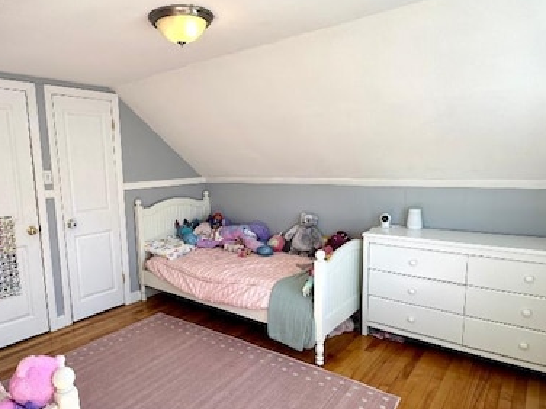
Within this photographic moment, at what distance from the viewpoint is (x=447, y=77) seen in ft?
8.21

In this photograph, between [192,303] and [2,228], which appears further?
[192,303]

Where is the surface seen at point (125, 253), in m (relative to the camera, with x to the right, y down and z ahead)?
(-1.45, 0.48, 3.73)

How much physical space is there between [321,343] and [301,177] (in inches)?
67.4

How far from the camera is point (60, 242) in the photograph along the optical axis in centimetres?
317

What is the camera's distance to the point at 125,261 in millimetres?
3736

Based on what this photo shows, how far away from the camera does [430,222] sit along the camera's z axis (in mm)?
3392

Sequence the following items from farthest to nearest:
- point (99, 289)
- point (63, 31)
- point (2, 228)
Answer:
point (99, 289) > point (2, 228) > point (63, 31)

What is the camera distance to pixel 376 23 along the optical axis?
2293 millimetres

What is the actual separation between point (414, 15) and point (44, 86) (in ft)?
8.74

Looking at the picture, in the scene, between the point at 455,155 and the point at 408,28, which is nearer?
the point at 408,28

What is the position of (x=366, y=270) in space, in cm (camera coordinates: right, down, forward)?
(68, 51, 317)

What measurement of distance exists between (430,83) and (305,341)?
1.79 metres

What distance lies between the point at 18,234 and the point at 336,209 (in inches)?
108

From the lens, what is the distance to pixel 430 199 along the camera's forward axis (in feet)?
11.1

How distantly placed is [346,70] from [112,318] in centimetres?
279

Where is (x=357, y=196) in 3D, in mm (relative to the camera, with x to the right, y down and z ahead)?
(714, -64, 3708)

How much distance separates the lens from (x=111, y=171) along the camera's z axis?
11.6 feet

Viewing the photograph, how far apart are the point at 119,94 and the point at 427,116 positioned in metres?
2.56

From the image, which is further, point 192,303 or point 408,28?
point 192,303

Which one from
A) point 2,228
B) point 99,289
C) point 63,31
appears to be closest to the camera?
point 63,31

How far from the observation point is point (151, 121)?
3834mm

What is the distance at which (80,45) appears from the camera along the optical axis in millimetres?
2369
